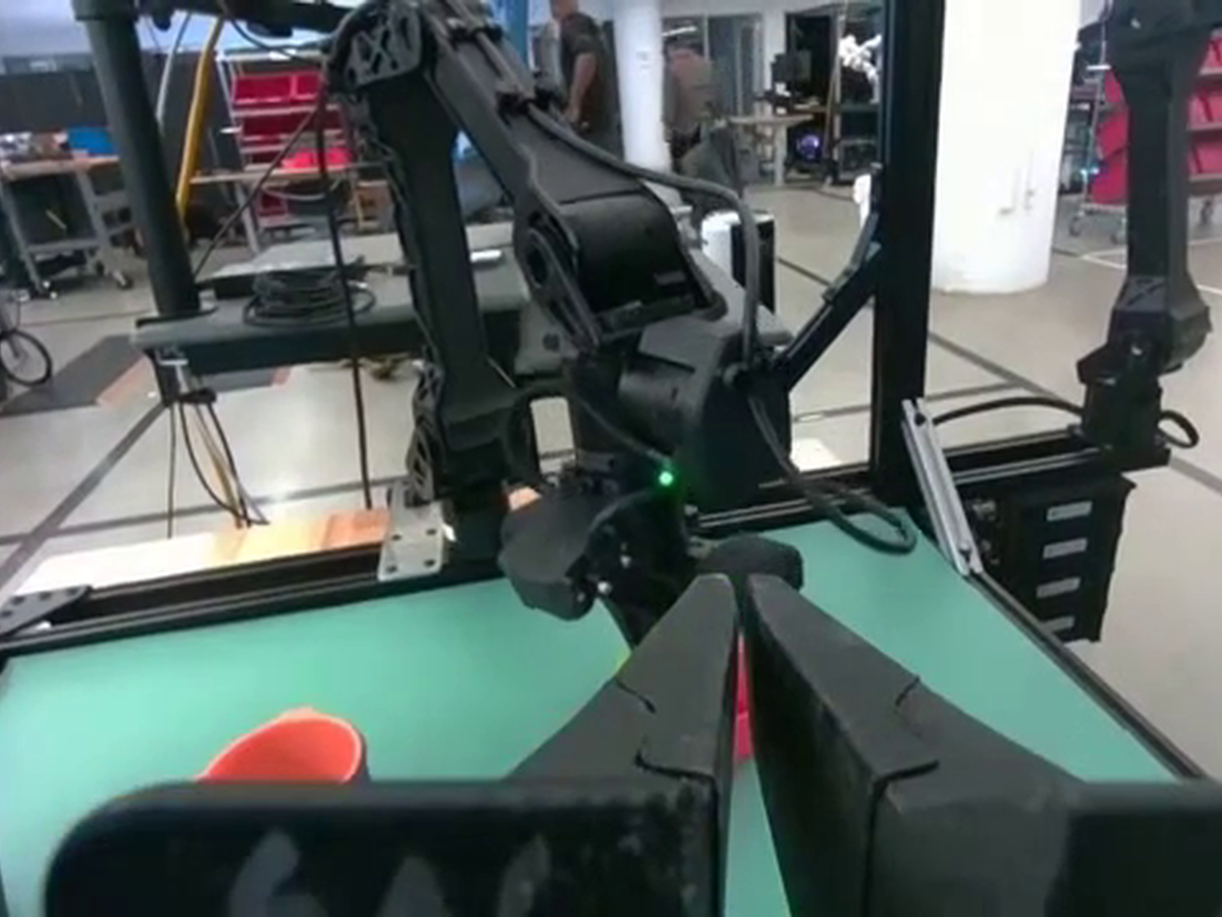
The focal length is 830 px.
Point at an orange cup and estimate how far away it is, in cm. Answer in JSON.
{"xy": [304, 750], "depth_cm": 44.6}
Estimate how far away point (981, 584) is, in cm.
62.9
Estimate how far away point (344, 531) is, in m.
0.749
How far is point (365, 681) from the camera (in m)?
0.565
